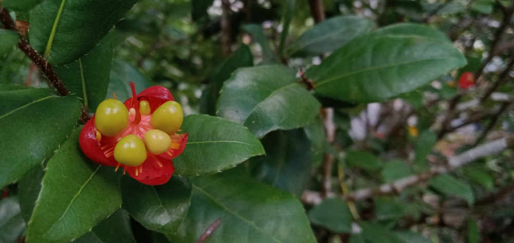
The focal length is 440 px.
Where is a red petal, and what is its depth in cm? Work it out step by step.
Position in the image: (152, 171)
Edges: (128, 173), (174, 168)
Size in the image = sqrt((174 - 128)^2 + (173 - 168)^2) = 46 px
Real size ≈ 1.2 cm
Depth = focal length * real size / size in the image = 440 * 1.2 / 46 = 11.5 cm
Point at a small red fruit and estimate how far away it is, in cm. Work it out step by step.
Position in the image: (137, 135)
Edges: (79, 139), (186, 134)
Size in the image = sqrt((186 - 79)^2 + (139 - 134)^2) = 107 px
Real size ≈ 2.7 cm
Depth = focal length * real size / size in the image = 440 * 2.7 / 107 = 11.1 cm
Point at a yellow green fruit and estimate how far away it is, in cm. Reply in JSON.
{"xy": [111, 117], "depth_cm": 10.3}
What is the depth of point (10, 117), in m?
0.10
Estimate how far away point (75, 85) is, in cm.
12.7
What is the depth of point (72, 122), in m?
0.11
